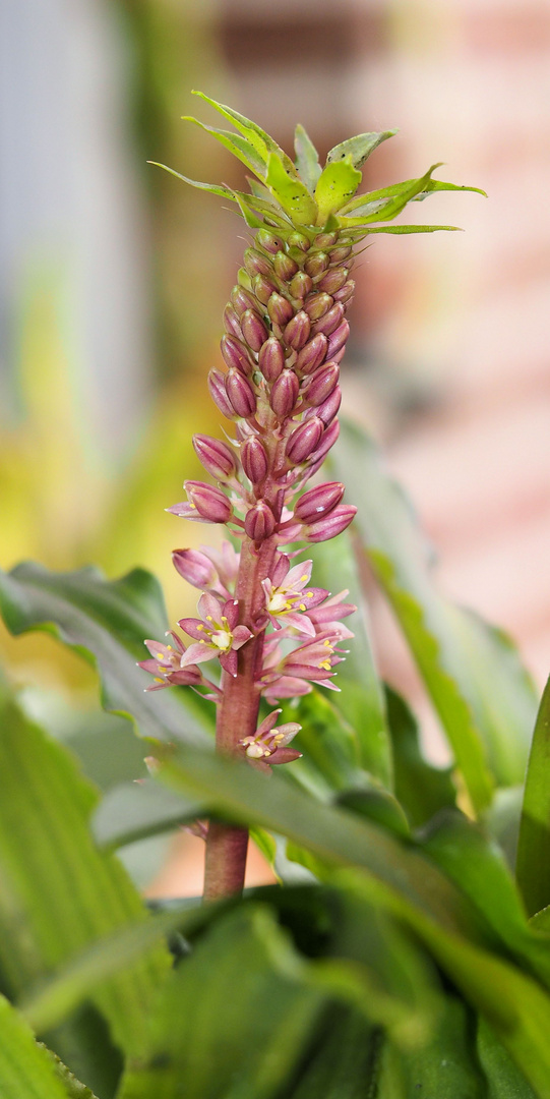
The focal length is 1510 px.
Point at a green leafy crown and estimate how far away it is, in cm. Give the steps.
Pixel: (312, 180)
Edge pixels: (154, 161), (483, 193)
Apparent size = √((483 - 154)² + (193 - 161)²) = 331 px
True size ≈ 8.8 cm
Distance = focal length · true size / apparent size = 1510 · 8.8 / 331 = 40.1 cm
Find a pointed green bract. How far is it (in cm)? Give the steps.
Pixel: (291, 193)
Edge pixels: (268, 161), (313, 224)
Apparent size = √((313 - 268)² + (224 - 161)²) = 77 px
True size ≈ 2.0 cm
Distance = focal length · true size / apparent size = 1510 · 2.0 / 77 = 39.2 cm
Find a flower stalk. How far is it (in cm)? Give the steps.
Pixel: (273, 453)
Edge pixels: (214, 898), (306, 134)
Apparent size = √((306 - 214)² + (898 - 134)²) = 770 px
True size ≈ 21.3 cm
Distance = focal length · true size / apparent size = 1510 · 21.3 / 770 = 41.8 cm
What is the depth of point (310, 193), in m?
0.395
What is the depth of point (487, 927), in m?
0.399
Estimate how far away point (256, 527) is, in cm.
40.8
